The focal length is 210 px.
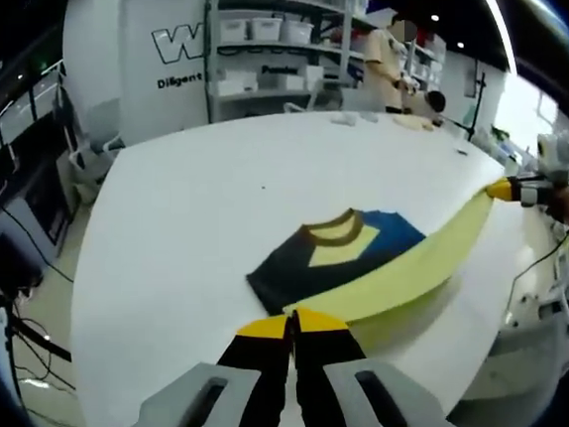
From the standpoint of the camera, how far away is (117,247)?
329 mm

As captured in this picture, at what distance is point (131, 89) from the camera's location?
1.550 m

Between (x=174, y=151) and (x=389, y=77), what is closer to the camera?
(x=174, y=151)

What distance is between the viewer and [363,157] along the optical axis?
656mm

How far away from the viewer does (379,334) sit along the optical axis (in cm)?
23.8

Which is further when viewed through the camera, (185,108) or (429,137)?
(185,108)

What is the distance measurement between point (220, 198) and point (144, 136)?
227.1cm

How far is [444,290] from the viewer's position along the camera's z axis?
281mm

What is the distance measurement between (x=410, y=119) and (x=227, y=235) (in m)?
1.561

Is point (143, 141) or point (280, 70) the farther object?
point (280, 70)

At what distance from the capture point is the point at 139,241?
347 mm

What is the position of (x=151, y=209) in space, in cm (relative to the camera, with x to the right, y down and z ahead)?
(-31.1, -1.1, 42.2)

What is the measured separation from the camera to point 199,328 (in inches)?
9.53

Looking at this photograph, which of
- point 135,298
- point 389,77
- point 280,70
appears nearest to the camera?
point 135,298

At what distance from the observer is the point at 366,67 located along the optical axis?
1.279 metres

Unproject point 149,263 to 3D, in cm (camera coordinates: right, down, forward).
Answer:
(-24.1, 8.9, 31.2)

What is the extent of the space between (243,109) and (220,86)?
27.57 inches

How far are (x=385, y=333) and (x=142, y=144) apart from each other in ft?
3.379

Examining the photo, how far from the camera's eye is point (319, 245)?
1.180 ft

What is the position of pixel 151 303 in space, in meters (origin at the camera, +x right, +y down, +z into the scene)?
(-0.208, 0.139, 0.258)

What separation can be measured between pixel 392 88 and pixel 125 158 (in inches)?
70.62

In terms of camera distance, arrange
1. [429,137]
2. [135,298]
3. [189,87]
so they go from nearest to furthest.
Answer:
[135,298] < [429,137] < [189,87]

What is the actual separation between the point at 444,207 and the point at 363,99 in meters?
1.100
